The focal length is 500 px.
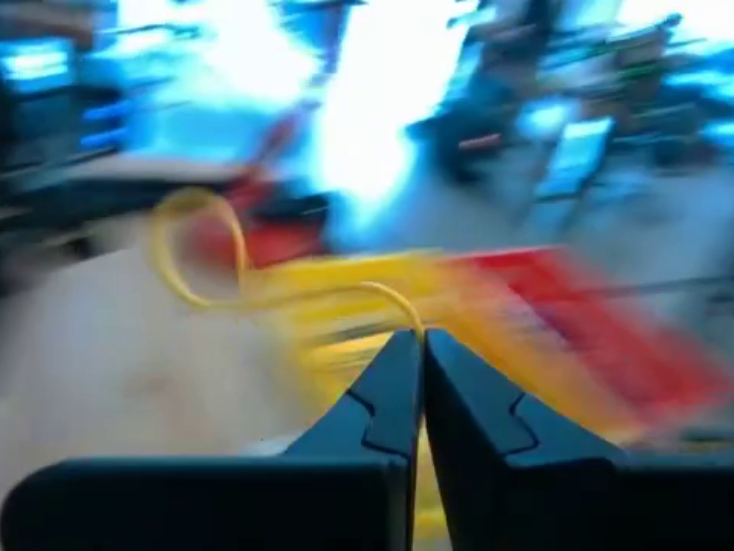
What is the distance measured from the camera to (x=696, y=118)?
2.712m

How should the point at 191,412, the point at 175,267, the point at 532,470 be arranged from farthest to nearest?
the point at 175,267 → the point at 191,412 → the point at 532,470

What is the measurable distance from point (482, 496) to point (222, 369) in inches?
15.58

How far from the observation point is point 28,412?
1.165 ft

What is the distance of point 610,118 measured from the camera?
2848mm

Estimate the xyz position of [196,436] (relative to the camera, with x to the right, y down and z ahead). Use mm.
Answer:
(-127, 120, 375)

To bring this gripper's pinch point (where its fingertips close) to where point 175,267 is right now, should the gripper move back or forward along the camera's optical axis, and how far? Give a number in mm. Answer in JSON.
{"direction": "forward", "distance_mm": 423}

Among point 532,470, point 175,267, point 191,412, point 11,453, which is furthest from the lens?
point 175,267

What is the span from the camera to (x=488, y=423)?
67 mm

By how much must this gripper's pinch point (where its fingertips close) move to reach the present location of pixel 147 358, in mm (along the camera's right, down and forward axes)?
(-198, 52, 313)

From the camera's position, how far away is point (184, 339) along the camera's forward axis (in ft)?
1.485

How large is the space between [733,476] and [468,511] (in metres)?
0.046

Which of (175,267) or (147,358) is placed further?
(175,267)

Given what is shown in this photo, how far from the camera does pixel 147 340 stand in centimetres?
44.0

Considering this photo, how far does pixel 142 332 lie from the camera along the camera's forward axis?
0.445 meters

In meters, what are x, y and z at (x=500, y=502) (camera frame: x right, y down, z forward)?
(0.017, 0.028, 0.062)

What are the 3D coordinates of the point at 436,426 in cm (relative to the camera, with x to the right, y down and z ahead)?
(1.3, 2.7, 9.1)

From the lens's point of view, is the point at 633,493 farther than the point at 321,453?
No

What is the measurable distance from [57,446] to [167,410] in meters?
0.073

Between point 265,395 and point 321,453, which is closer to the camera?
point 321,453

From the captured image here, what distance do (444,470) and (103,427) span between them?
350 millimetres

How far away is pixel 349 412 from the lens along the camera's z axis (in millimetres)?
69

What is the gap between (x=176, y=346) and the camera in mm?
442

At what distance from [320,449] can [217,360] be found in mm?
407

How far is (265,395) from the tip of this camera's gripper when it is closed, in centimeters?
34.1

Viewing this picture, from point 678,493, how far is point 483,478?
0.036 metres
